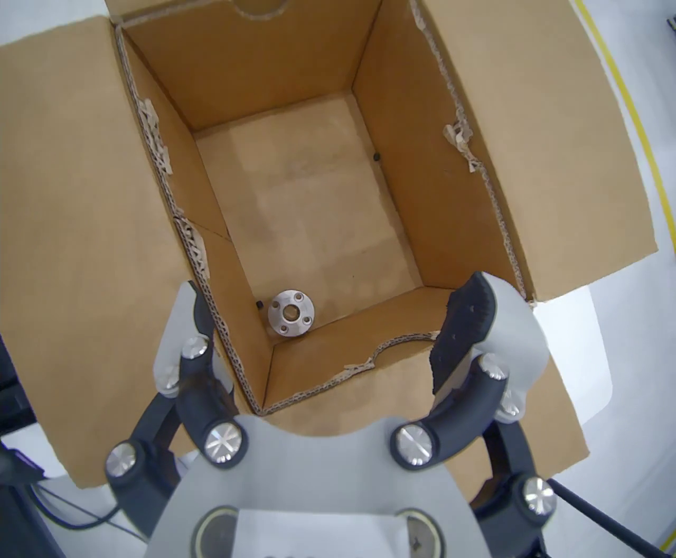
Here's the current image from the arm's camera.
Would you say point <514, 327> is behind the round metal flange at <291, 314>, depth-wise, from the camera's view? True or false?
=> false
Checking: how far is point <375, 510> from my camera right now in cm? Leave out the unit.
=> 4.8
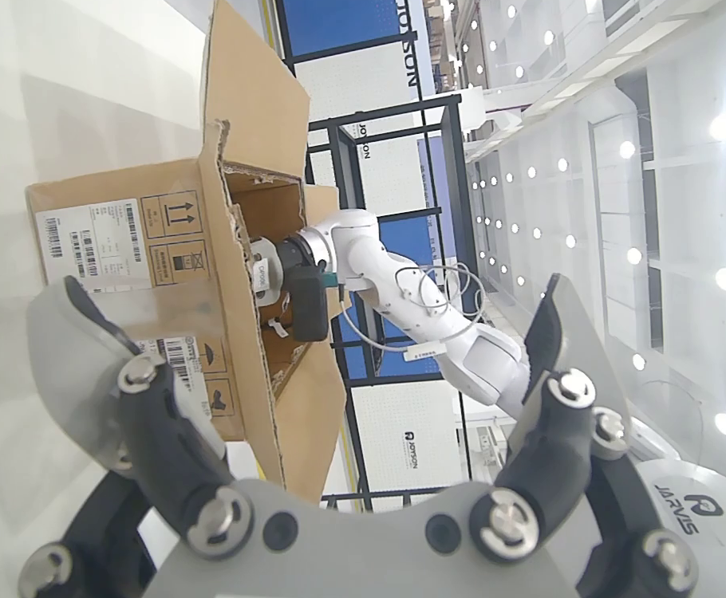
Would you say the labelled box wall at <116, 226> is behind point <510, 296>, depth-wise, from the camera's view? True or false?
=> false
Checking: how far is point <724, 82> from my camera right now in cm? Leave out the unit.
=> 295.5
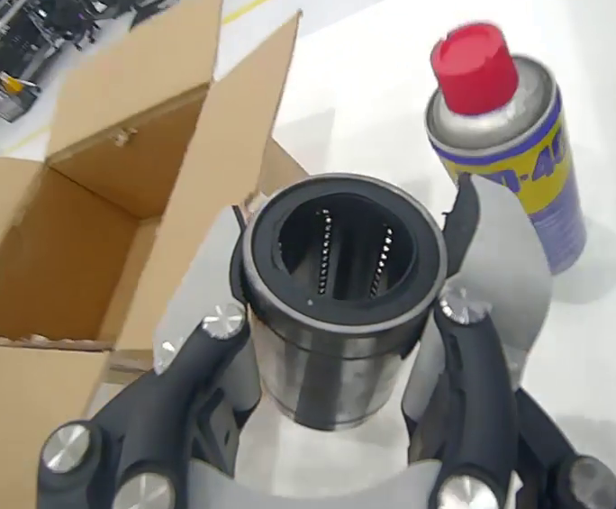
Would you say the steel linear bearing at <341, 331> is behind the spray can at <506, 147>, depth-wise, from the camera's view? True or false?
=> false
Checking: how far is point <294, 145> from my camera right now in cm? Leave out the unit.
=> 53.4
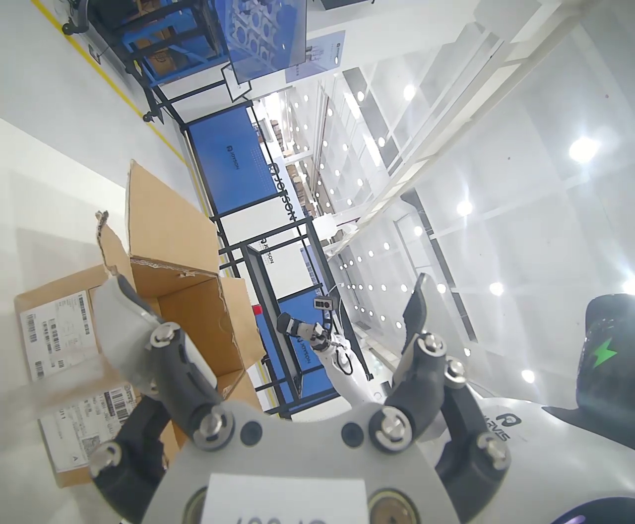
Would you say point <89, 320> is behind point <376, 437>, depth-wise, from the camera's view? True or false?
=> true
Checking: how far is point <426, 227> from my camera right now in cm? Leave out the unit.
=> 500.3
